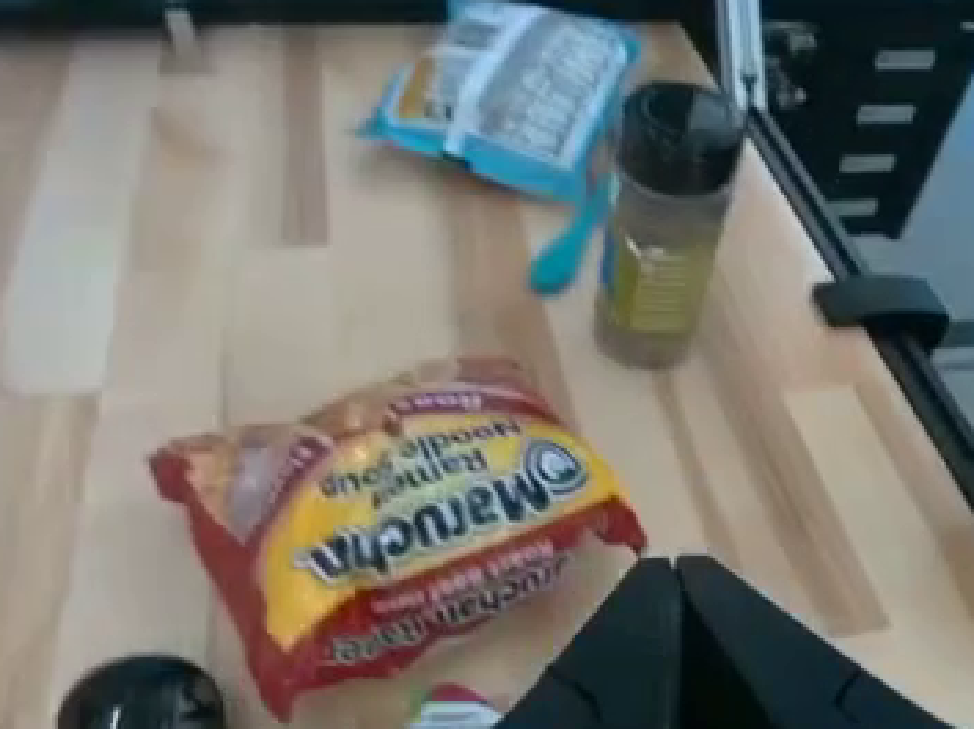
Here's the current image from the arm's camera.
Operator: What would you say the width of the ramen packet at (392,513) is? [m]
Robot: 0.115 m
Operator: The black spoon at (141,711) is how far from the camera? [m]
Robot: 0.250 m
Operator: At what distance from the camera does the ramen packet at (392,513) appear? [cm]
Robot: 25.6 cm
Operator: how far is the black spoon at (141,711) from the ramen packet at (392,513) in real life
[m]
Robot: 0.090 m
